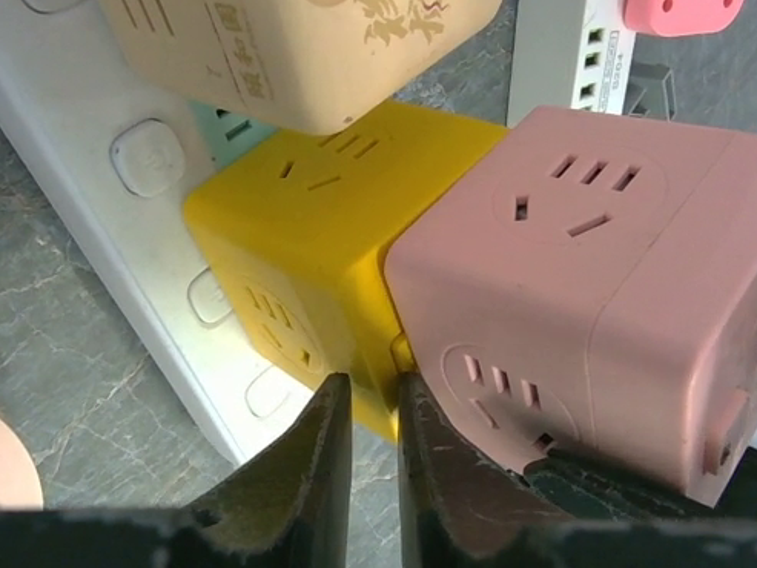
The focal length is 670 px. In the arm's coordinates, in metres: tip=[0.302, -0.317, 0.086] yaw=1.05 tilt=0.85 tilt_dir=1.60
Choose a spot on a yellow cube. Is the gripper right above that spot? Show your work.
Yellow cube: pixel (309, 246)
Going straight down, the gripper lands at: (287, 337)
Offset right in the picture ≈ -0.009 m (measured parallel to the ground, though from here the point appears right of the landing spot)
Offset up in the picture ≈ 0.034 m
Picture right, in the arm's axes = (cos(yaw), sin(yaw)) = (cos(1.05), sin(1.05)) = (0.498, 0.867)
Picture up, in the arm's axes = (-sin(yaw), cos(yaw)) = (-0.867, 0.498)
Move = offset right × picture right + offset up × picture up = -0.009 × (0.498, 0.867) + 0.034 × (-0.867, 0.498) = (-0.034, 0.009) m
Goal = tip + move = (0.302, -0.317) + (-0.034, 0.009) = (0.268, -0.308) m
Distance to move = √((-0.034)² + 0.009²) = 0.035 m
Lined up (within 0.02 m)? 0.035 ≥ 0.02, so no
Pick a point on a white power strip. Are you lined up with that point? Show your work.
White power strip: pixel (63, 103)
Going straight down, the gripper lands at: (287, 337)
Offset right in the picture ≈ -0.036 m
Offset up in the picture ≈ 0.060 m
Picture right, in the arm's axes = (cos(yaw), sin(yaw)) = (cos(1.05), sin(1.05)) = (0.498, 0.867)
Picture up, in the arm's axes = (-sin(yaw), cos(yaw)) = (-0.867, 0.498)
Move = offset right × picture right + offset up × picture up = -0.036 × (0.498, 0.867) + 0.060 × (-0.867, 0.498) = (-0.070, -0.001) m
Goal = tip + move = (0.302, -0.317) + (-0.070, -0.001) = (0.232, -0.318) m
Distance to move = √((-0.070)² + (-0.001)²) = 0.070 m
Lined up (within 0.02 m)? 0.070 ≥ 0.02, so no
